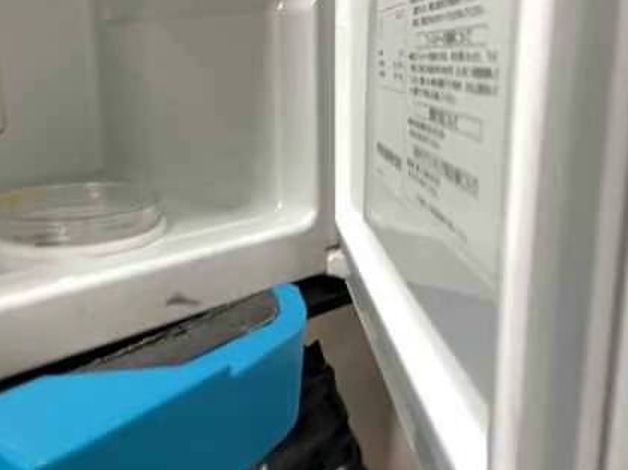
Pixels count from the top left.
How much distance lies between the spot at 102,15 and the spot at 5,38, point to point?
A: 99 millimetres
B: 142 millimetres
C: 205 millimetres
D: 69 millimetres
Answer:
D
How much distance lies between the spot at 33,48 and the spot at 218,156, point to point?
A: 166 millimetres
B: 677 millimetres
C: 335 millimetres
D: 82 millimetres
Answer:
A
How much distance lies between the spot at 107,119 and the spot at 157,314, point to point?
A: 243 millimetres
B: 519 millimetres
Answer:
A
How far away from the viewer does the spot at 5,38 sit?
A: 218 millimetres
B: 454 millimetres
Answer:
B
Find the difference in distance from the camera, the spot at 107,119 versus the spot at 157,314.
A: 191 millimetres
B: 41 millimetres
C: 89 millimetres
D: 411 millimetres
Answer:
A
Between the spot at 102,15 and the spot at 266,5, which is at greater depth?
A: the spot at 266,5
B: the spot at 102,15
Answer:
B
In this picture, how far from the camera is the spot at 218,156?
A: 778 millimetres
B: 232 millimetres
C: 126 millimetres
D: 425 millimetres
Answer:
D
